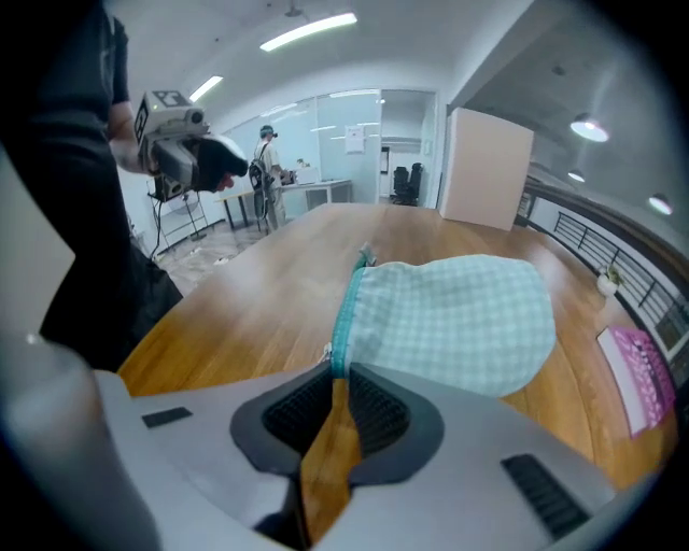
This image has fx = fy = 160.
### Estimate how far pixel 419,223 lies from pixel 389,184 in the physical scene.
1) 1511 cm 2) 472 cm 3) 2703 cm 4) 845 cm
2)

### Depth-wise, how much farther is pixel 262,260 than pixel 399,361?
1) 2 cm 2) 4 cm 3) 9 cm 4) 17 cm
4)

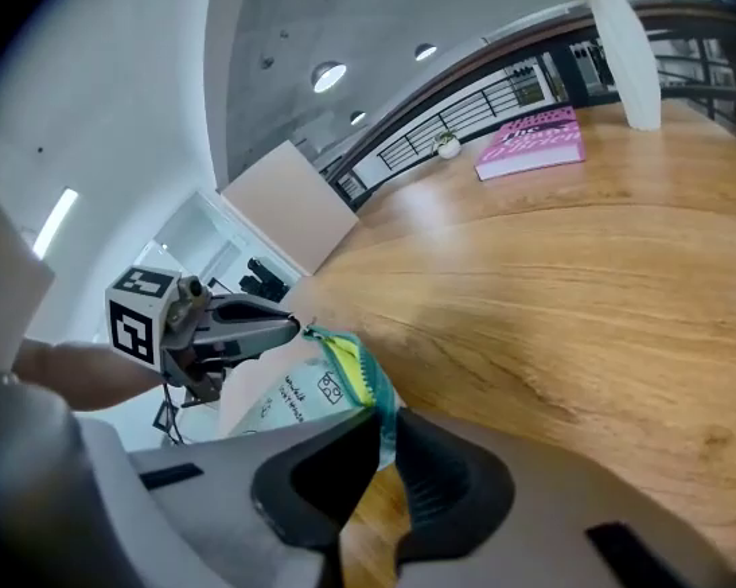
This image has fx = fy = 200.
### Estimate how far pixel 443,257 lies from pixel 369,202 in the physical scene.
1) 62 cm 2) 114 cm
1)

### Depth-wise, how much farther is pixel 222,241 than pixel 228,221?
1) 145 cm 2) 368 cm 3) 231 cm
1)

